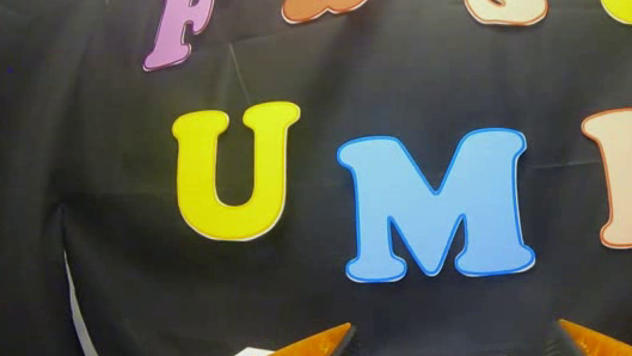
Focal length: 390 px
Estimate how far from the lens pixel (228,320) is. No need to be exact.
78 cm
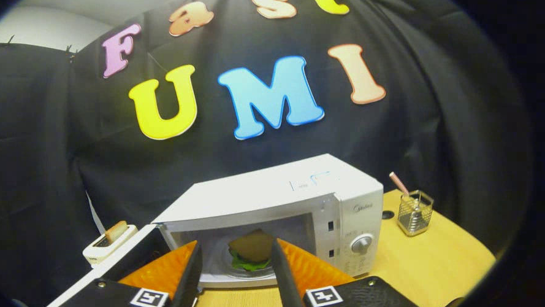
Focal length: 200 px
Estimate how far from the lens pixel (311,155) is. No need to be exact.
75 cm
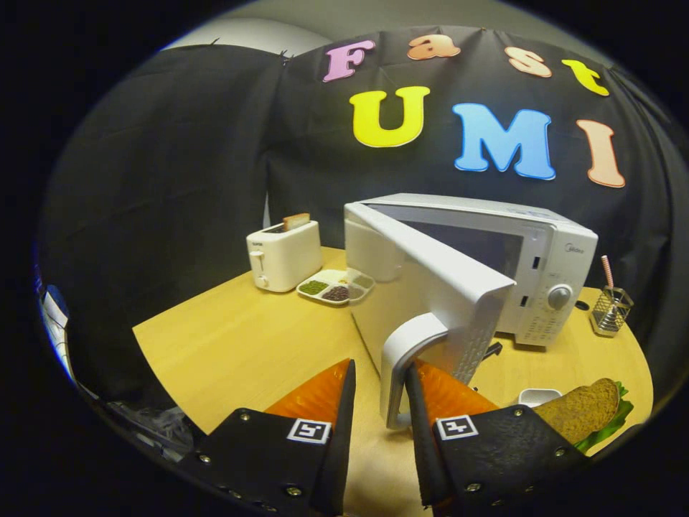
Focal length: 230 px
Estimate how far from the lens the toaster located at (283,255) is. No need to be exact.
57 cm
